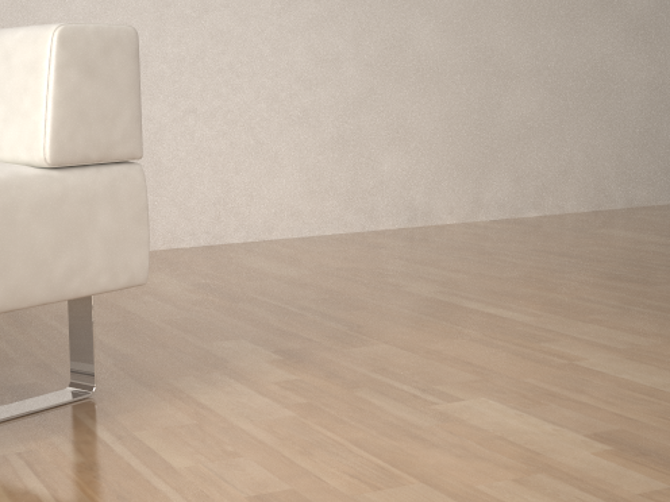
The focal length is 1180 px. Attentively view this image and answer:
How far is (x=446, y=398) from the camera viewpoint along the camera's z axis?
6.00 ft

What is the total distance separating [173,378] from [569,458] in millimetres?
720

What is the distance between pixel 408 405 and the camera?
179 centimetres

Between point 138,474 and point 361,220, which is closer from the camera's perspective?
point 138,474

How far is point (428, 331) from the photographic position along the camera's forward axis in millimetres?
2324

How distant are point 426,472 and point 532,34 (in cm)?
294

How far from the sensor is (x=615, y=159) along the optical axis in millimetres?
4405

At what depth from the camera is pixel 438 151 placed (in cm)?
405

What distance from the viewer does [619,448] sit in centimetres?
157

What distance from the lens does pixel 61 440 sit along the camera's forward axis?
1649 millimetres

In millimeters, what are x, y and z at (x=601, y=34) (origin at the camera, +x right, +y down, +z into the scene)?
(972, -792, 4322)

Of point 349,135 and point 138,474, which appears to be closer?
point 138,474

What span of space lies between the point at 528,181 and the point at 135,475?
2941 mm

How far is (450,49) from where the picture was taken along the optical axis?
4.03 metres

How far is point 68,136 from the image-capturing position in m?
1.62

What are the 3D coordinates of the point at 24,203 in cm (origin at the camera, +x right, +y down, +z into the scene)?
(-42, -6, 157)

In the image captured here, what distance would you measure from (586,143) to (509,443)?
2.89 m

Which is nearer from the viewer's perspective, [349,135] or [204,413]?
[204,413]

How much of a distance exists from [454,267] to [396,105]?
3.28ft

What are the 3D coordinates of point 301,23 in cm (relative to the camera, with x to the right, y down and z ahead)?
(-11, -73, 377)

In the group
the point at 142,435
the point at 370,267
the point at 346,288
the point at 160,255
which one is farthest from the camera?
the point at 160,255

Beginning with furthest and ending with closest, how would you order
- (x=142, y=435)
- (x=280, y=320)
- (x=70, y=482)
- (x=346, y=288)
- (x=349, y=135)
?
(x=349, y=135) > (x=346, y=288) > (x=280, y=320) > (x=142, y=435) > (x=70, y=482)

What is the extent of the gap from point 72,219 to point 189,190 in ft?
6.64
